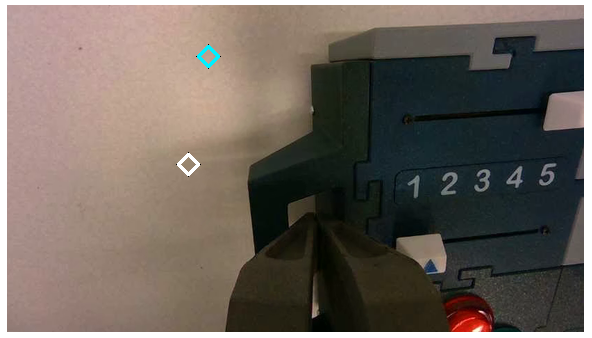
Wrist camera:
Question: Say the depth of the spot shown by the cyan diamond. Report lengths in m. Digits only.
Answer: 0.146

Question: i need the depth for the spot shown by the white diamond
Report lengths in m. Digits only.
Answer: 0.164

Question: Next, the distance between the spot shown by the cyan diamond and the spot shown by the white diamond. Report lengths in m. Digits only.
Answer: 0.058

